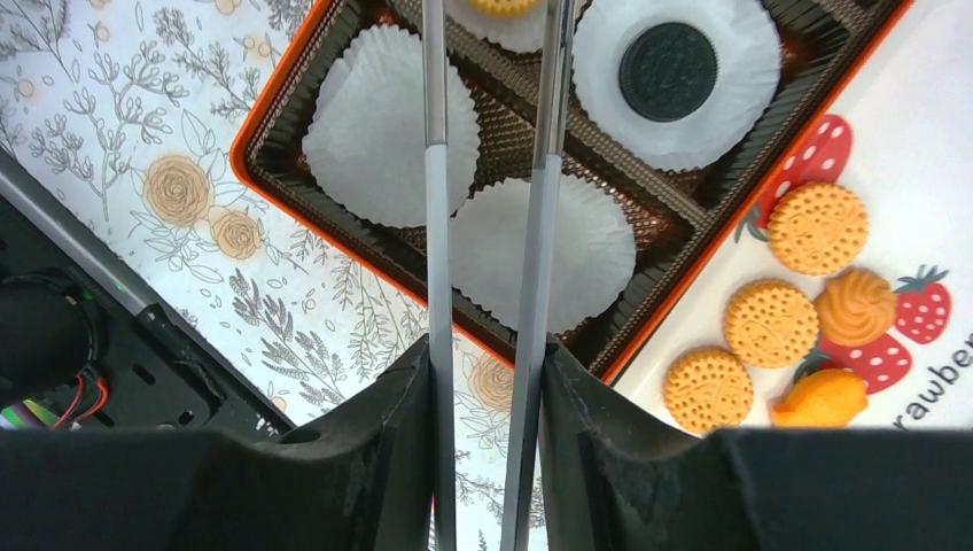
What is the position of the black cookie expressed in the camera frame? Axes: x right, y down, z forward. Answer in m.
(0.087, -0.104, 0.244)
